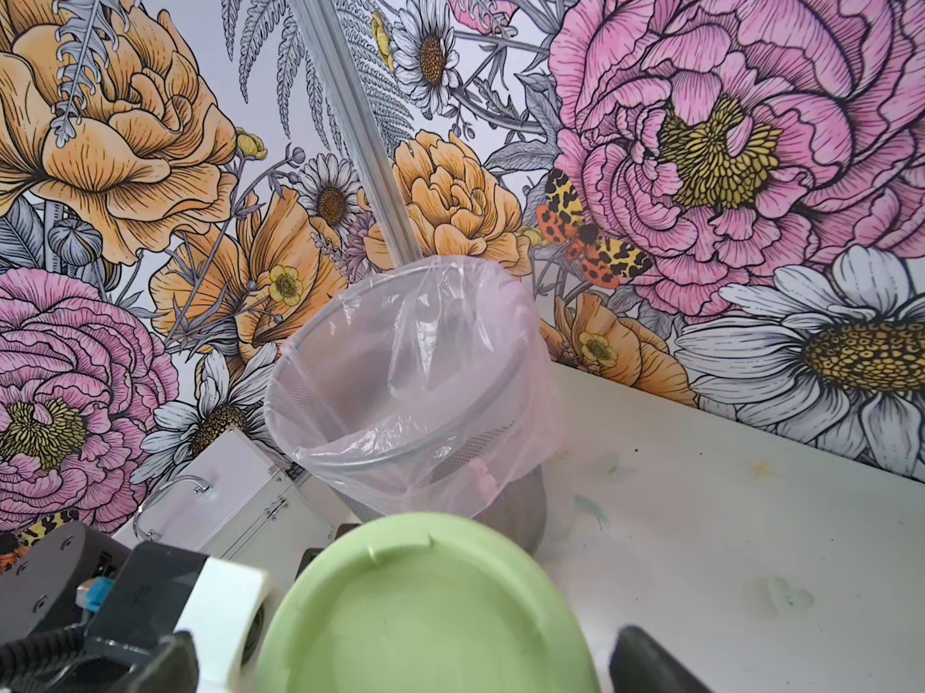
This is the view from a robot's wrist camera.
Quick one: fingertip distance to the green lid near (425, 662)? 1.8 centimetres.
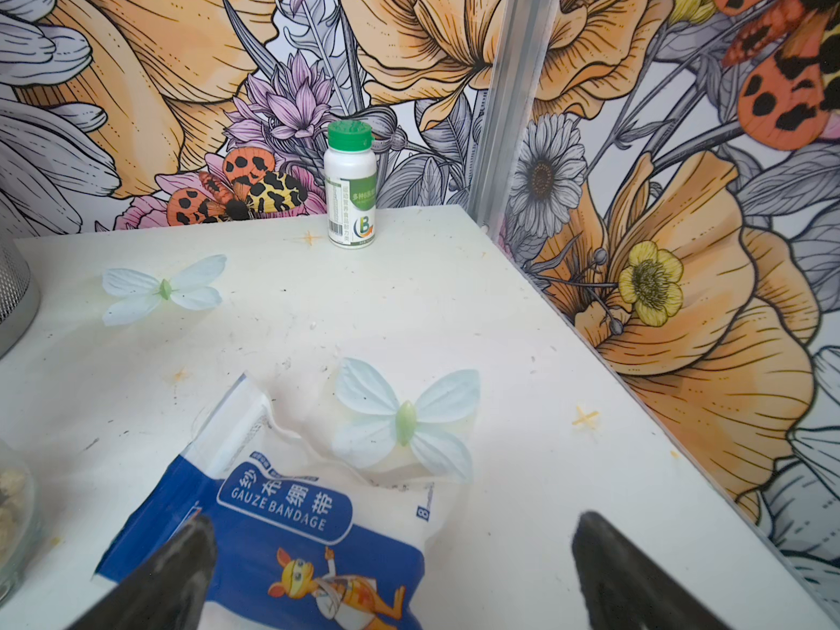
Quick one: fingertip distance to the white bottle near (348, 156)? 30.7 centimetres.
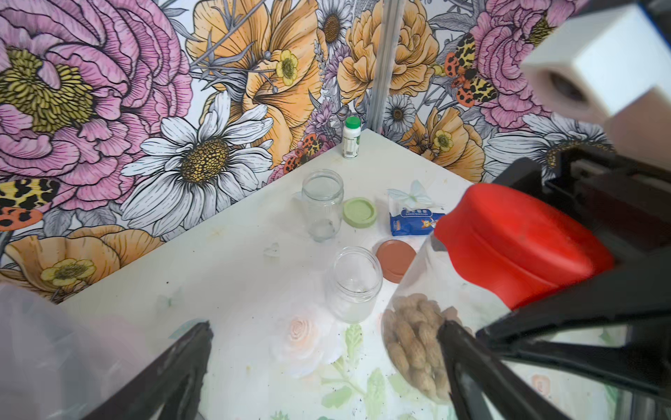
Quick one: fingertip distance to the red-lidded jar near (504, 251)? 8.4 centimetres.
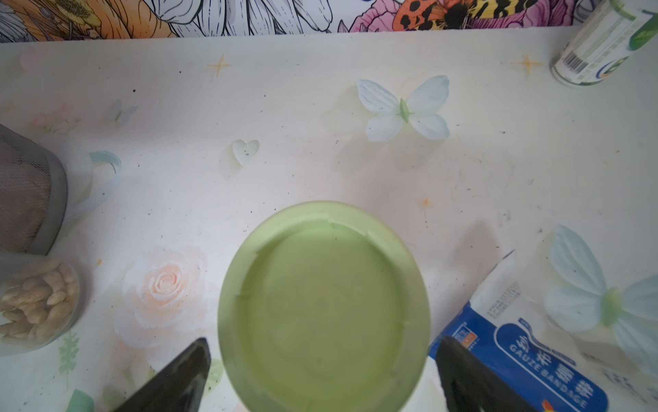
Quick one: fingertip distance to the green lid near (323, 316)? 1.4 centimetres.
